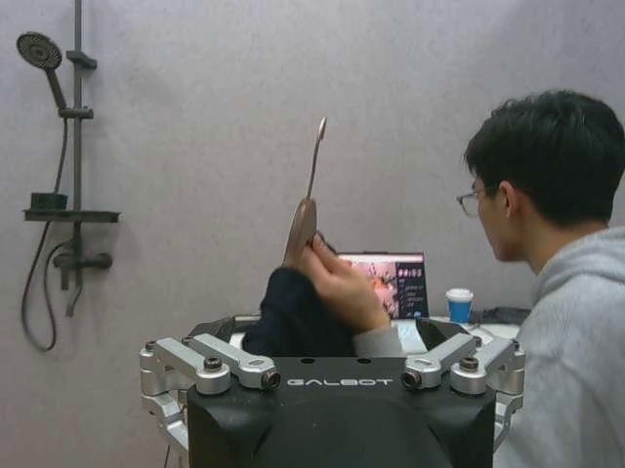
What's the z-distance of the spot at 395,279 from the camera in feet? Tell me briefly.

4.2 feet or so.

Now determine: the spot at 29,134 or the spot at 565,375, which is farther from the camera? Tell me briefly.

I'd go with the spot at 29,134.

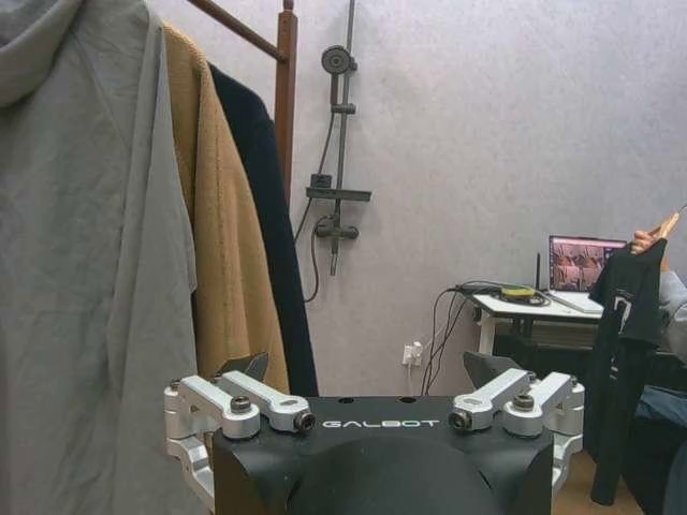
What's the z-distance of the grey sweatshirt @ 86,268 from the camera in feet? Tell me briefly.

1.3 feet or so.

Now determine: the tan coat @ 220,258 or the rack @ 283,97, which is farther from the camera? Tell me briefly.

I'd go with the rack.

